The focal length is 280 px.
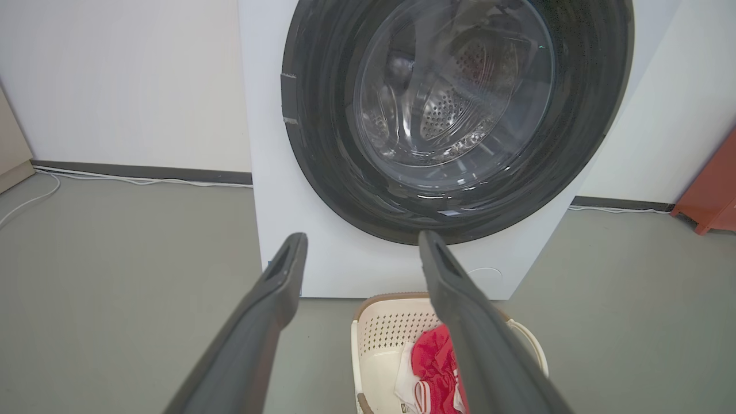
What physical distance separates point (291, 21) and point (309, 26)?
2.6 centimetres

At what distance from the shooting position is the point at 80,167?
1.02 metres

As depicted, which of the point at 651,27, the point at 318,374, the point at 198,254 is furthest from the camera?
the point at 198,254

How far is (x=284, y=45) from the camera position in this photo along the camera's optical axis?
0.36m

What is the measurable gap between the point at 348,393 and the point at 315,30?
588mm

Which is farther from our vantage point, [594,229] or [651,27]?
[594,229]

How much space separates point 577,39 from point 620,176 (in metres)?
1.07

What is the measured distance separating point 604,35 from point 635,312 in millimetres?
775

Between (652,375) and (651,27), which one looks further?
(652,375)

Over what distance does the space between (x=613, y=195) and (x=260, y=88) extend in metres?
1.45

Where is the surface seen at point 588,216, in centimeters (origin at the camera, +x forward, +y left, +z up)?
(111.3, -91.0, -7.5)

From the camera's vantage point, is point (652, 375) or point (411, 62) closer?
point (411, 62)

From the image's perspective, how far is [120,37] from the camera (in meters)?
0.81

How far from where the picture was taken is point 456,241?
531 mm

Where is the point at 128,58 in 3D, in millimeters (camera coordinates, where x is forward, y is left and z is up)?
(846, 743, 439)

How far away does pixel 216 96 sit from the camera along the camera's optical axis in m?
0.93

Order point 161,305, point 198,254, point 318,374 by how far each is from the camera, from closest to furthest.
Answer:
point 318,374, point 161,305, point 198,254

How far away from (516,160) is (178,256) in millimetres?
836

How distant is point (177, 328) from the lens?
581 millimetres

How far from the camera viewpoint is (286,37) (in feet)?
1.17

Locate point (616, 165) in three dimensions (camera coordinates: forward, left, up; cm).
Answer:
(107.9, -100.1, 12.9)

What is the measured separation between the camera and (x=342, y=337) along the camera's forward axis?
0.60 meters

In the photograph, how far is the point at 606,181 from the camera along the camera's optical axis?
3.693 feet
